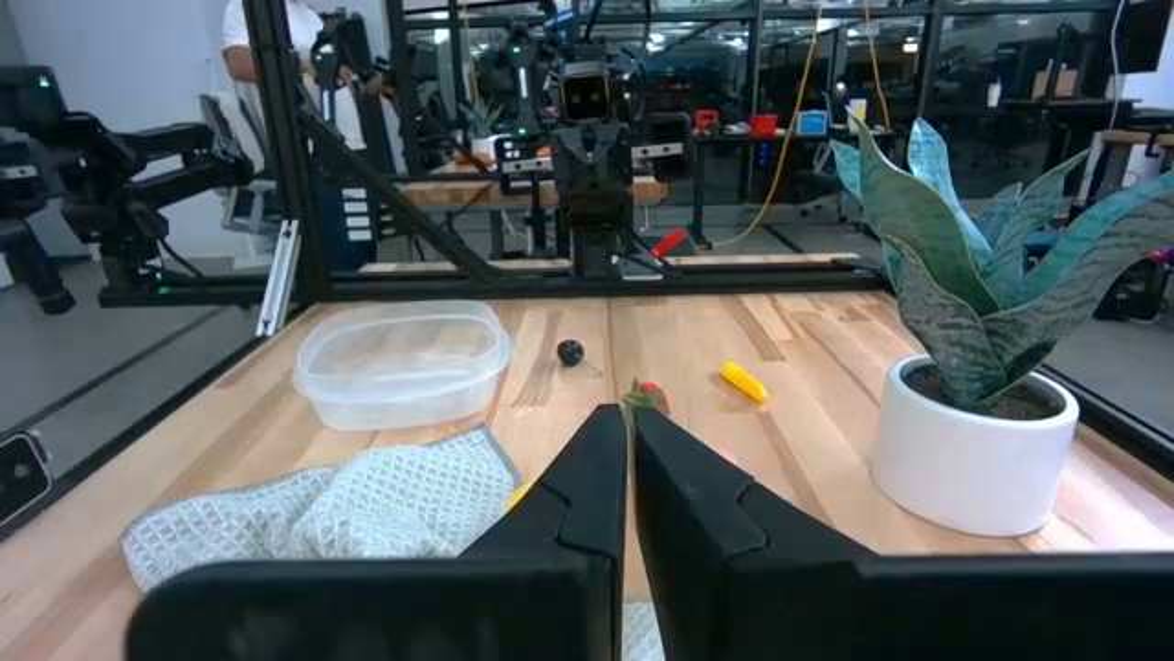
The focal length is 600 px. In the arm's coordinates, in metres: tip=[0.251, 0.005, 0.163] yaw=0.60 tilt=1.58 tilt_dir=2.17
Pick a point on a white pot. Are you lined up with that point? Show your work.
White pot: at (967, 467)
Going straight down, the gripper lands: below the image
Gap right in the image: about 0.199 m
Gap up in the image: about 0.188 m
Image right, in the arm's axes = (cos(yaw), sin(yaw)) = (cos(0.60), sin(0.60)) = (0.825, 0.565)
Image up, in the arm's axes = (-sin(yaw), cos(yaw)) = (-0.565, 0.825)
Move = gap right * image right + gap up * image up = 0.199 * (0.825, 0.565) + 0.188 * (-0.565, 0.825) = (0.058, 0.268) m
New position = tip + move = (0.251, 0.005) + (0.058, 0.268) = (0.309, 0.273) m
Distance to move = sqrt(0.058^2 + 0.268^2) = 0.274 m
Lined up (within 0.02 m)? 0.274 >= 0.02, so no
